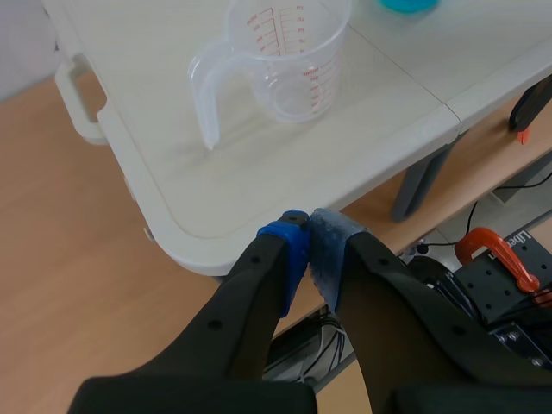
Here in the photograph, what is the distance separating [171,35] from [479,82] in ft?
1.06

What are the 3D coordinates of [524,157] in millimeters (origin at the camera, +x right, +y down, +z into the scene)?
(370, -85, 505)

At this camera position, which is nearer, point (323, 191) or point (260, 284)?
point (260, 284)

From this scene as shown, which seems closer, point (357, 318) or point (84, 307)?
point (357, 318)

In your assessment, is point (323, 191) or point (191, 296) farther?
point (191, 296)

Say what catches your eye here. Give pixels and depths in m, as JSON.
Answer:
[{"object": "table", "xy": [259, 176], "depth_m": 0.292}]

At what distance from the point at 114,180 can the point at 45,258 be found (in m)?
0.16

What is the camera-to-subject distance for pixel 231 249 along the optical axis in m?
0.27

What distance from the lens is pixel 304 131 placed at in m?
0.31

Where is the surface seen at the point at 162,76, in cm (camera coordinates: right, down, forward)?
(-12.2, -14.5, 35.4)

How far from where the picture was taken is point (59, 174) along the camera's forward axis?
1.945 ft

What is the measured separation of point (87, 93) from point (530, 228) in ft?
1.88

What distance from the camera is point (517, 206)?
1167 millimetres

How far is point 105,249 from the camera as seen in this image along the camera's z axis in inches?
20.60

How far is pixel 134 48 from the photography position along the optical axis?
0.38 m

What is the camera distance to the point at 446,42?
1.069ft

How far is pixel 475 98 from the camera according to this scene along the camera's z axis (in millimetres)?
295

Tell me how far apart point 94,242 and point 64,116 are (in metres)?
0.29
